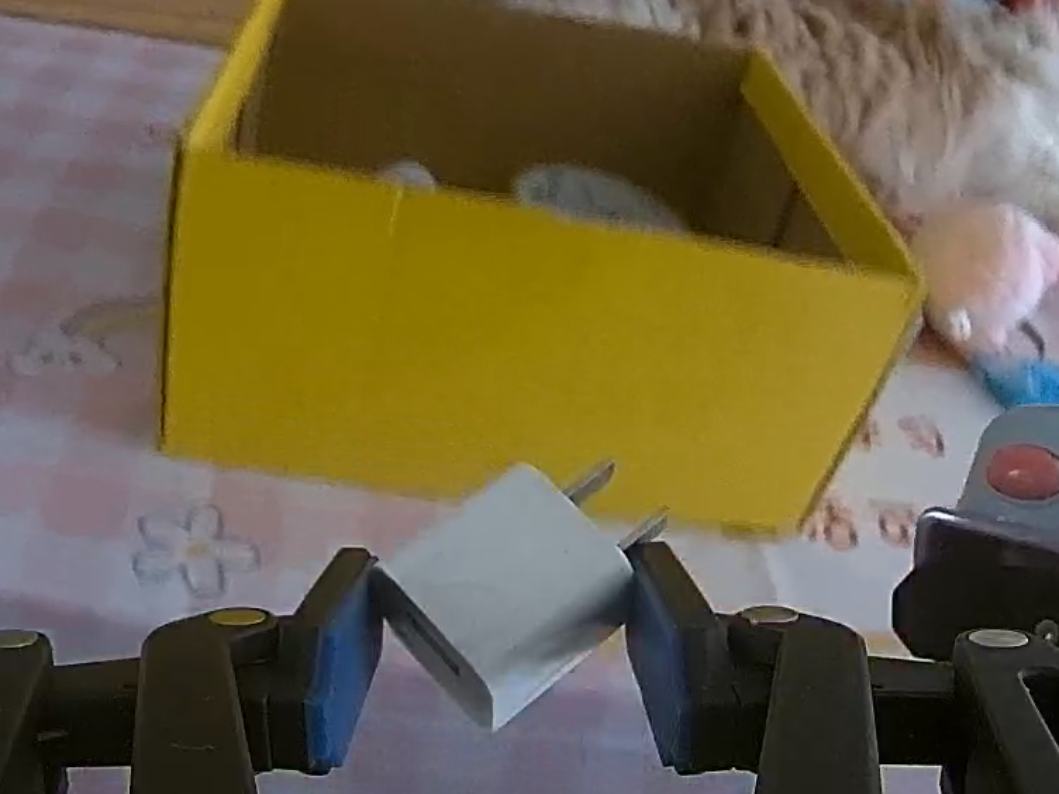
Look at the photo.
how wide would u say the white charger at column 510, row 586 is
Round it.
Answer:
3 centimeters
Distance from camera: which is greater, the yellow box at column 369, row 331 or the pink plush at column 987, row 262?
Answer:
The pink plush
